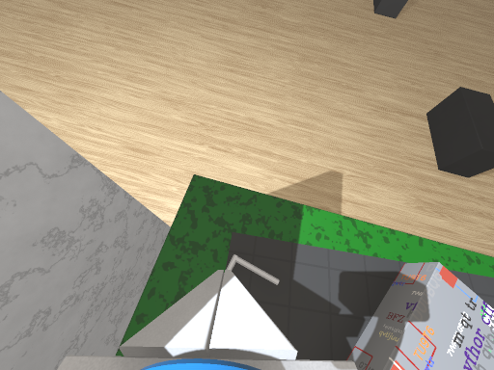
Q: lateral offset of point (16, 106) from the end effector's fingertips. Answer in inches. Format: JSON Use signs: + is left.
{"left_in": 10.2}
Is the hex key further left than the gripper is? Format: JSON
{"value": false}
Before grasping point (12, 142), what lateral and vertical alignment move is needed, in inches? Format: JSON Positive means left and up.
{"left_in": 10.6, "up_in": 1.4}
